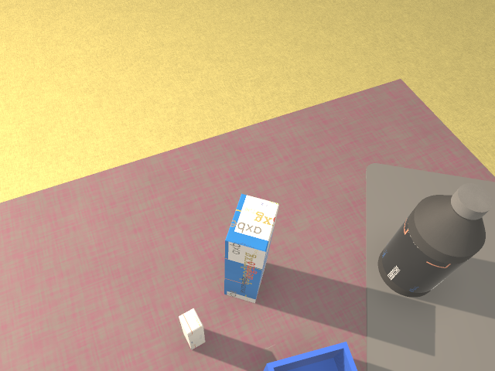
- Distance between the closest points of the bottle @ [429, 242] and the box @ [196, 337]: 8 in
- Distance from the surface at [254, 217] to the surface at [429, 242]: 7 in
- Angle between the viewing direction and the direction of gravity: 34°
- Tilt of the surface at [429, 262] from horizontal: 90°
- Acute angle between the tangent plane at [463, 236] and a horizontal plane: 56°
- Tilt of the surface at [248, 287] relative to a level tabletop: 90°
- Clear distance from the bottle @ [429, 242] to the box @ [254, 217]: 5 in
